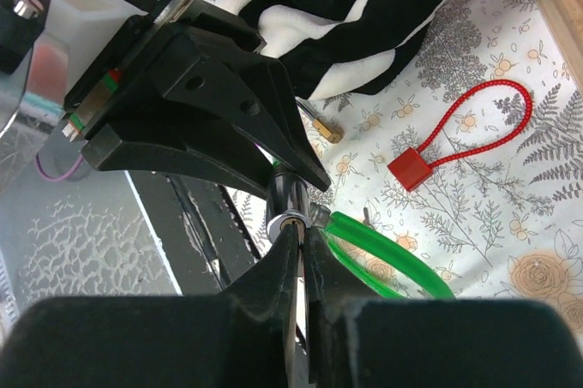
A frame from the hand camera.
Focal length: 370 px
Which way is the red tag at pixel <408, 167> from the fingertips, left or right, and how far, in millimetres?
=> Roughly 101 mm to the right.
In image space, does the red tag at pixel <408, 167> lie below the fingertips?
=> No.
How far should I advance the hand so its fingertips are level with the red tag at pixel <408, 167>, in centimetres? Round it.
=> About 16 cm.
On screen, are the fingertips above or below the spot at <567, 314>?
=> The fingertips appear above the spot at <567, 314> in the frame.
